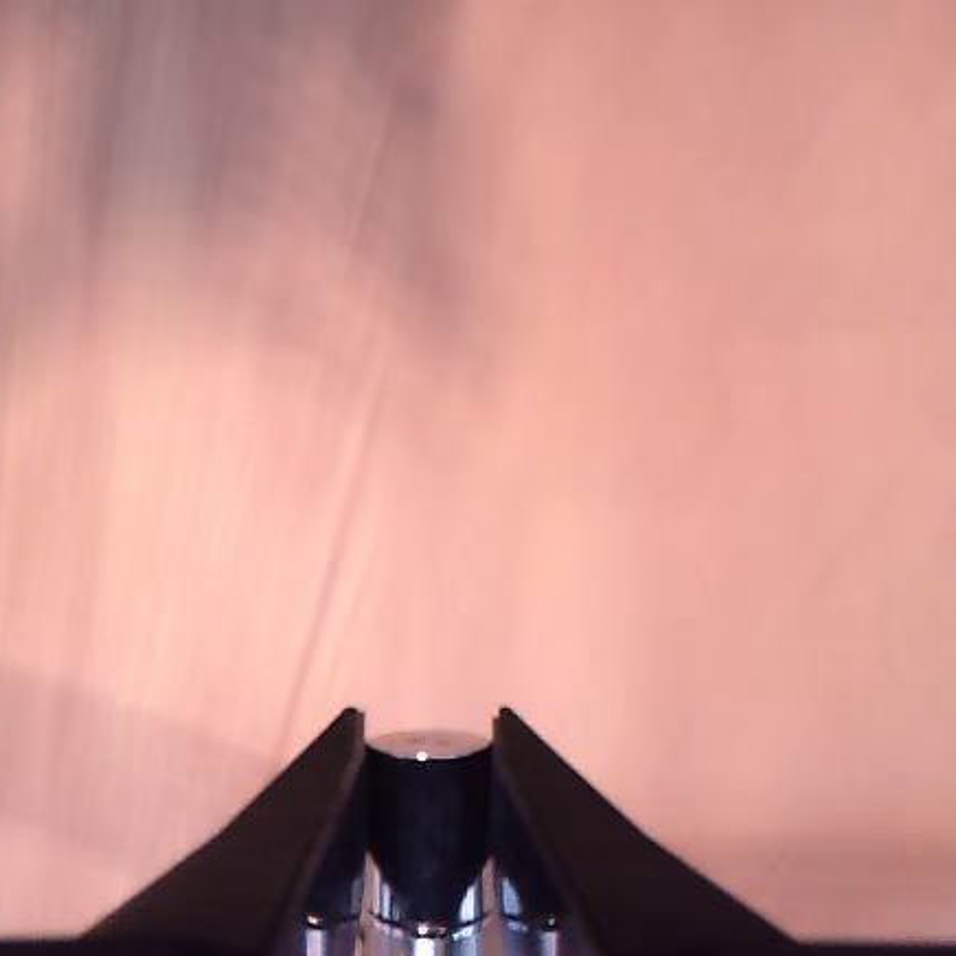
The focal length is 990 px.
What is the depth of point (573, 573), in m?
0.239
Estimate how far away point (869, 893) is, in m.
0.225
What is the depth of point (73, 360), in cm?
24.6
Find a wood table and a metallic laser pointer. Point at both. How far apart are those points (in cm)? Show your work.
Wood table: at (683, 439), depth ≈ 24.9 cm
Metallic laser pointer: at (424, 880), depth ≈ 11.3 cm
Difference across the image ≈ 9.1 cm
Depth difference = 24.9 - 11.3 = 13.6 cm
Total distance = √(difference across the image² + depth difference²) = √(9.1² + 13.6²) = 16.4 cm
